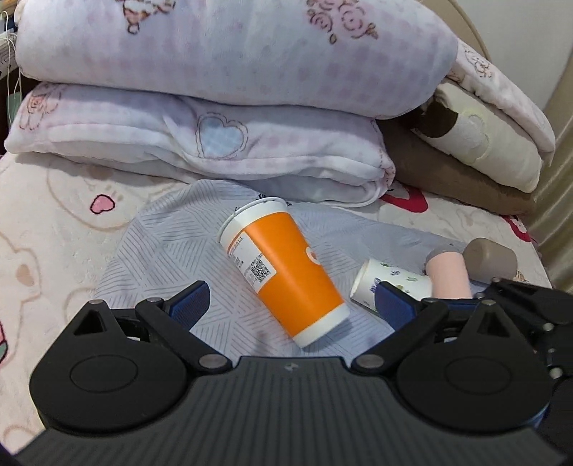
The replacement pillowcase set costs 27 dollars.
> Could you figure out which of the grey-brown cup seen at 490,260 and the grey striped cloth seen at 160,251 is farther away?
grey-brown cup
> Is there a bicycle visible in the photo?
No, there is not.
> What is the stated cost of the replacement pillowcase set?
27 dollars
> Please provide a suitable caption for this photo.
A dark gripper reaches toward an orange and white object on a bed with folded bedding behind it.
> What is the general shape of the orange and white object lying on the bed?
It is roughly cylindrical, tapering slightly toward one end.
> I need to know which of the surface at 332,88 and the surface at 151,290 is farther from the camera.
surface at 332,88
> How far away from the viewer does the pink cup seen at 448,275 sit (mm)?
307
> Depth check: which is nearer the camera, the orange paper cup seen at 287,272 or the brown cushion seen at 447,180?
orange paper cup
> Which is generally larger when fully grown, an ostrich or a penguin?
An ostrich is generally larger than a penguin.
